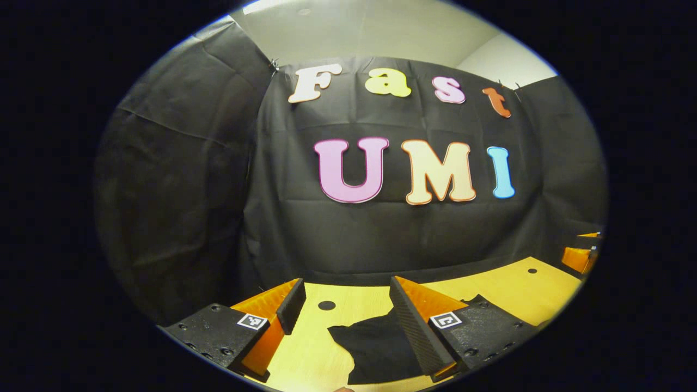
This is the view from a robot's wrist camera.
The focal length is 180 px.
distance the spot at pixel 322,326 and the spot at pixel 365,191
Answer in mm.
about 550 millimetres
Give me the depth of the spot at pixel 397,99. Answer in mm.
about 666 millimetres
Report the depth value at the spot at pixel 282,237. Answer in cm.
about 73.1 centimetres
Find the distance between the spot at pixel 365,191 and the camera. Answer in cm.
about 67.6 centimetres
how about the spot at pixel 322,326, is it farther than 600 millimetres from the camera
no
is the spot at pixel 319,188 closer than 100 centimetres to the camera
yes
